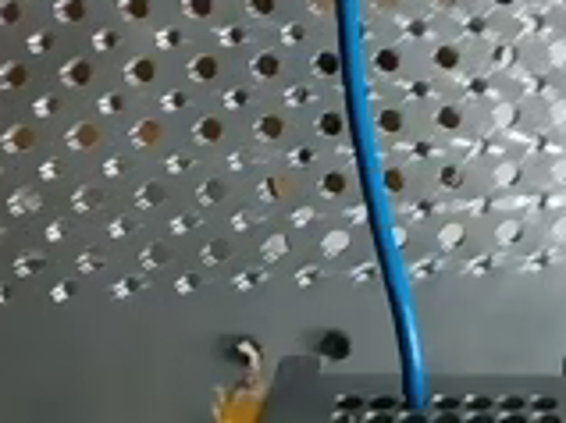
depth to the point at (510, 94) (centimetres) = 35.9
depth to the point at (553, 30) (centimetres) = 35.7
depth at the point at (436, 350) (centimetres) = 36.7
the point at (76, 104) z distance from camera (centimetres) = 36.3
